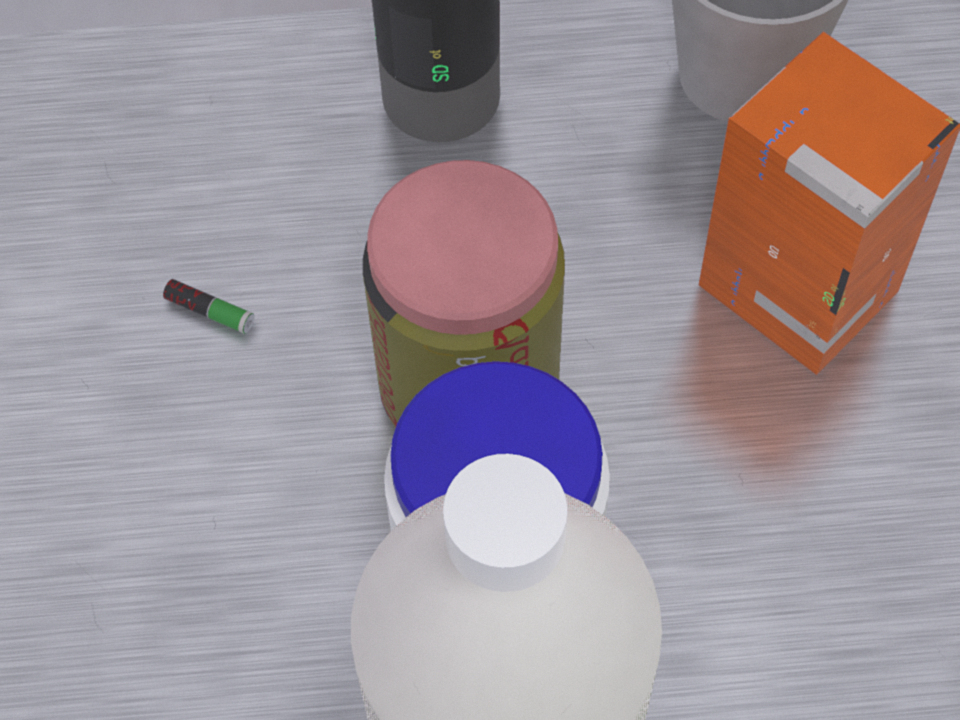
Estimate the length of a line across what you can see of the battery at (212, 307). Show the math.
Actual size ≈ 4.6 cm
Opposite edges: (165, 287), (252, 325)
Apparent size = √((252 - 165)² + (325 - 287)²) = 95 px
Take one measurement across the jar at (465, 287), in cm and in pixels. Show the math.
Actual size ≈ 8.0 cm
Opposite edges: (367, 302), (564, 274)
Apparent size = √((564 - 367)² + (302 - 274)²) = 199 px
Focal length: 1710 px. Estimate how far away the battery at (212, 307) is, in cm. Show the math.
Depth = focal length · actual size / apparent size = 1710 · 4.6 / 95 = 82.8 cm
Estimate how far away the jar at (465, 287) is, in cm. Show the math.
Depth = focal length · actual size / apparent size = 1710 · 8.0 / 199 = 68.7 cm
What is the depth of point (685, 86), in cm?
85.9
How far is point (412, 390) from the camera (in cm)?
71.7
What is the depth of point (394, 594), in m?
0.460
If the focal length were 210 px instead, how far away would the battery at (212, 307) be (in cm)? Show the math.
Depth = focal length · actual size / apparent size = 210 · 4.6 / 95 = 10.2 cm
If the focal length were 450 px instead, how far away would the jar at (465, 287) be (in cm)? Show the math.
Depth = focal length · actual size / apparent size = 450 · 8.0 / 199 = 18.1 cm
